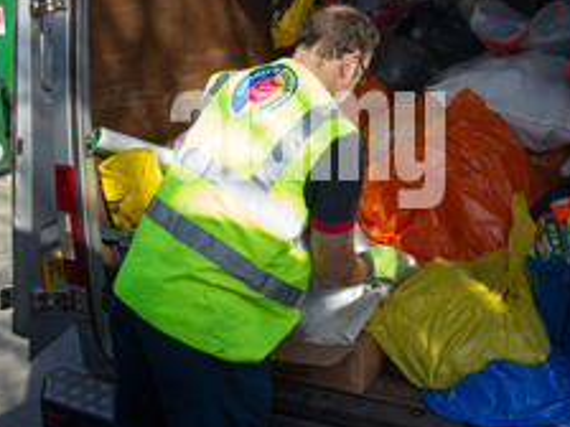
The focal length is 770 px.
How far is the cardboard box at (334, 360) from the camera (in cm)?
221.9
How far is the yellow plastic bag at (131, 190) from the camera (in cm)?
262.5
